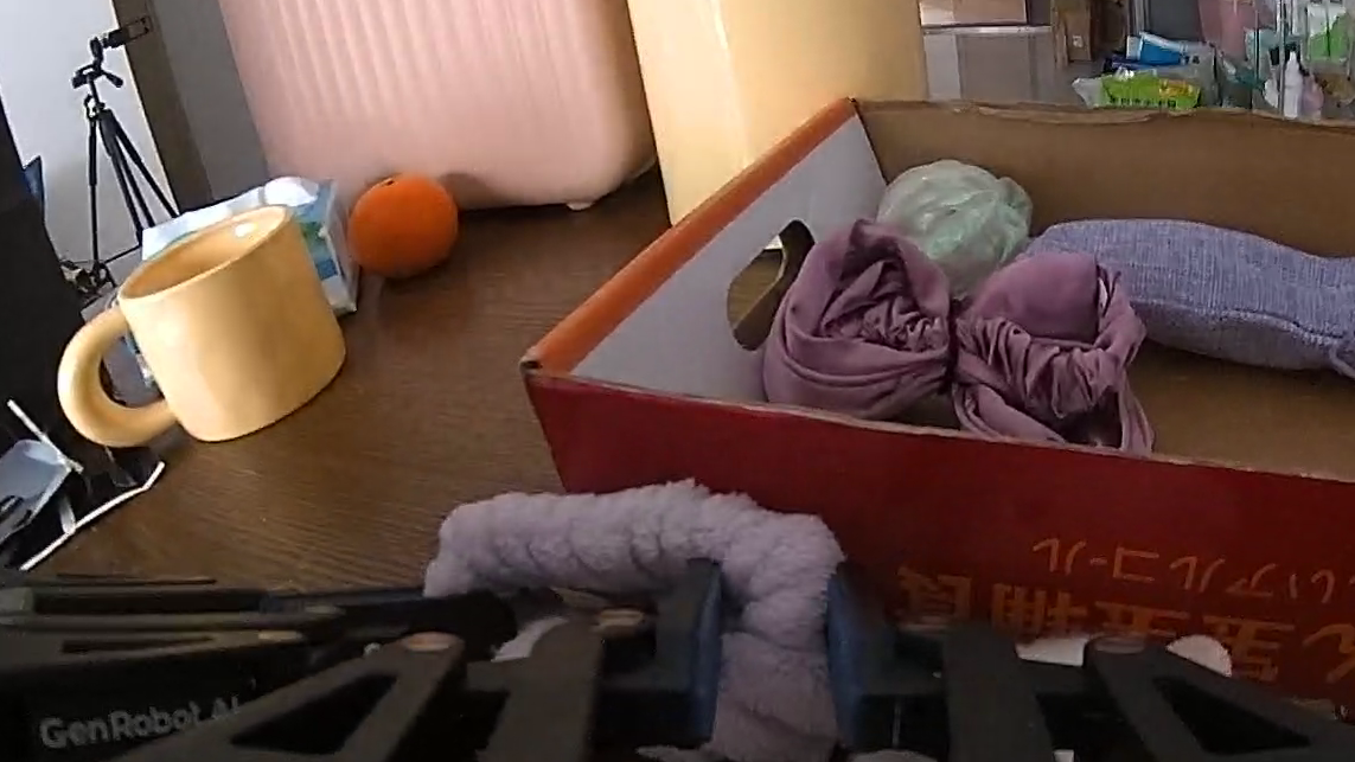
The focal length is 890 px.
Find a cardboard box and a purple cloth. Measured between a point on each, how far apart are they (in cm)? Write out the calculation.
Cardboard box: pixel (1267, 527), depth: about 13.6 cm
Purple cloth: pixel (1030, 357), depth: about 22.9 cm
Gap across the image: about 3.6 cm
Depth gap = 22.9 - 13.6 = 9.3 cm
Straight-line distance = sqrt(gap across the image^2 + depth gap^2) = sqrt(3.6^2 + 9.3^2) = 10.0 cm
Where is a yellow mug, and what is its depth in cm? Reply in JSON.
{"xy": [234, 325], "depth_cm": 32.8}
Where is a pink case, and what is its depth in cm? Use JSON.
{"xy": [430, 10], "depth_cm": 44.2}
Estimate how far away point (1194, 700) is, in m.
0.083
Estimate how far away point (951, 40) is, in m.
4.073
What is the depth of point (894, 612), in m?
0.190
